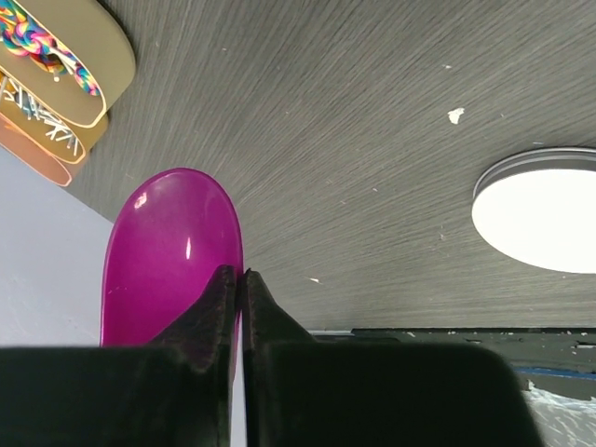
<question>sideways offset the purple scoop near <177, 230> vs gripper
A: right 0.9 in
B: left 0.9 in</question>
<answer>B</answer>
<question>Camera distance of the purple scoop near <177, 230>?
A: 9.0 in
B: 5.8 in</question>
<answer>B</answer>
